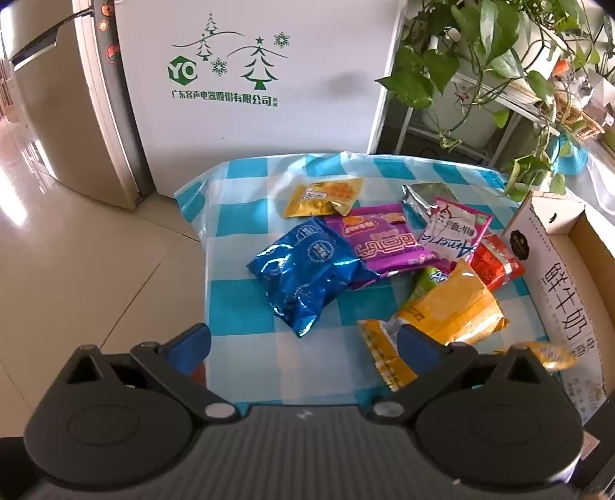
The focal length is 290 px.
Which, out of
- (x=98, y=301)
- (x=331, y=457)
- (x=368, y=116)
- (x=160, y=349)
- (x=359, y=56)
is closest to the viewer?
(x=331, y=457)

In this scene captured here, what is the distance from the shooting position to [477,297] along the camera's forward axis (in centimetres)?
19.4

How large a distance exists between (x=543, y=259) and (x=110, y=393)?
37.9cm

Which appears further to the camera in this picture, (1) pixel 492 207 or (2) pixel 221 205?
(1) pixel 492 207

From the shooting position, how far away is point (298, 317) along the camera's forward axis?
20.7 centimetres

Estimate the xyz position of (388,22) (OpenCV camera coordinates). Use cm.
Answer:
(10.4, -29.3, 25.3)

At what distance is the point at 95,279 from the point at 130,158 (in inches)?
12.43

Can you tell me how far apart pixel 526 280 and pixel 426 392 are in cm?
32.1

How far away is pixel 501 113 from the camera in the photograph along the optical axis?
1.038 ft

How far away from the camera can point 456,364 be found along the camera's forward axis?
0.249 ft

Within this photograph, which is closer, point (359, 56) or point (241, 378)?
point (241, 378)

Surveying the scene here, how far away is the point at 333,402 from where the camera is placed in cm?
19.7

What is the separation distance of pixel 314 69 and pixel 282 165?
0.15 m

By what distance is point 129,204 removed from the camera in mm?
664

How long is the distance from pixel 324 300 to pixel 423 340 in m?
0.12

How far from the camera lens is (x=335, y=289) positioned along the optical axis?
8.74 inches

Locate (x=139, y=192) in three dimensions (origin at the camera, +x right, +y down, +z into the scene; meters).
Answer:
(-0.460, -0.184, 0.693)

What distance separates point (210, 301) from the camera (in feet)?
0.80

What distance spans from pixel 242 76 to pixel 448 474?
48.7 cm

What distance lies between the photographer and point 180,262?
612mm

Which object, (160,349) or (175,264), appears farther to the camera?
(175,264)

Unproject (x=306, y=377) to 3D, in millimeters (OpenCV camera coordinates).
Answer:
(2, 91, 207)

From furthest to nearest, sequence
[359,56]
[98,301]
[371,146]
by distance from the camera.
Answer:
[98,301] → [371,146] → [359,56]
